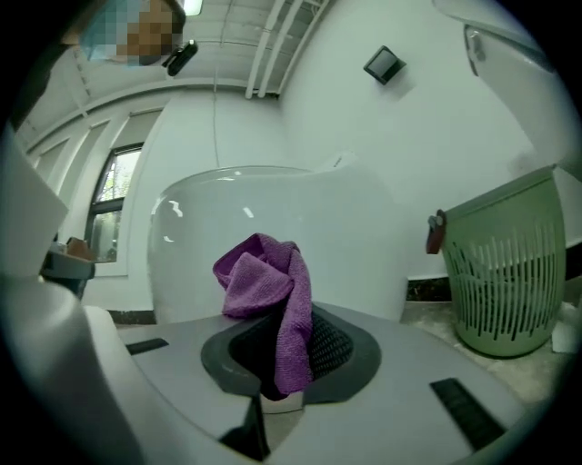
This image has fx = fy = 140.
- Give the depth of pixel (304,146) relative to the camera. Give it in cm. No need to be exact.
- About 117 cm.
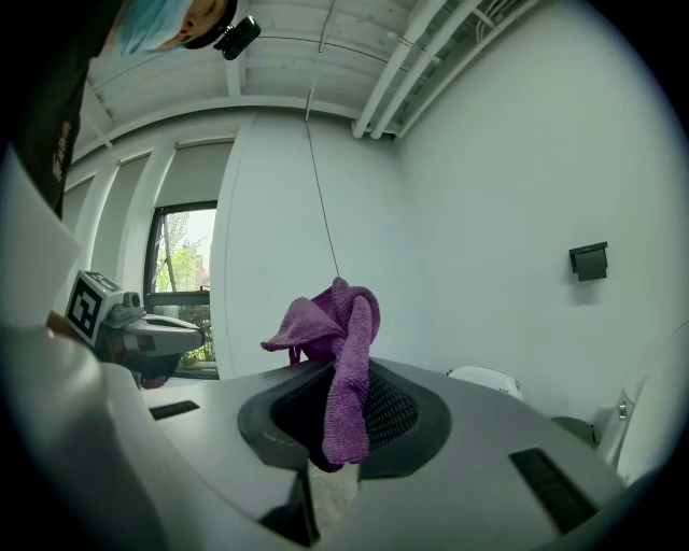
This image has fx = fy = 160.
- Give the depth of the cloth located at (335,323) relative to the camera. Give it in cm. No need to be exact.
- About 10 cm.
